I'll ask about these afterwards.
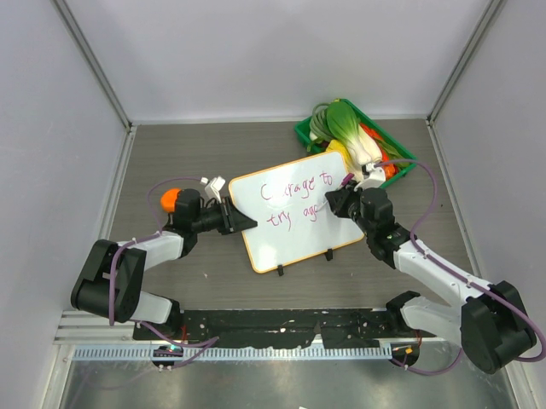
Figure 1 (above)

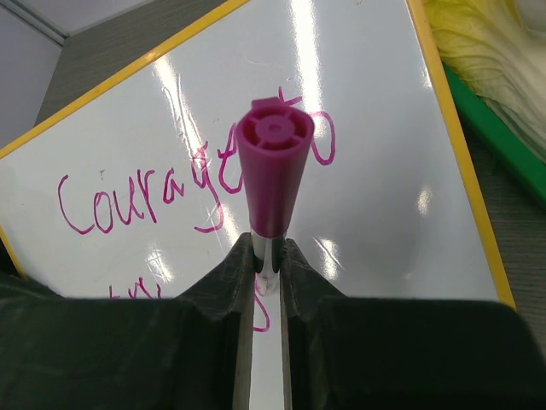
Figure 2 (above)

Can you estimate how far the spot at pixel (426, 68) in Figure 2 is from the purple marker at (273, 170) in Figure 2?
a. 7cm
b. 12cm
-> b.
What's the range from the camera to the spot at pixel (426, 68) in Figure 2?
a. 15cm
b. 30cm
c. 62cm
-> a.
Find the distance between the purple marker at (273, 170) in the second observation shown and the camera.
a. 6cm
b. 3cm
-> a.
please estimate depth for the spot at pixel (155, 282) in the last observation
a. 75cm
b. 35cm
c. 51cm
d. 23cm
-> d.
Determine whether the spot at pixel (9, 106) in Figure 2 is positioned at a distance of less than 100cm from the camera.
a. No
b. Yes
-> b.
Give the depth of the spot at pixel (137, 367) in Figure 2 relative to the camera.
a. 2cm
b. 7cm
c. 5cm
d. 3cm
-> d.
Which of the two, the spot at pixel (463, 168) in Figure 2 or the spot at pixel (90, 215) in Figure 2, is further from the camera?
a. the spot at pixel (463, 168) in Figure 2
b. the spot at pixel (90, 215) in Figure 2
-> b.
